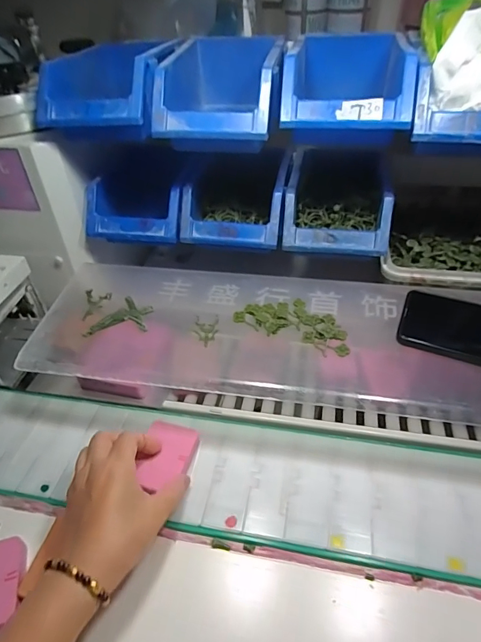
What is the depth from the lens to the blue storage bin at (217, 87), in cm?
49.1
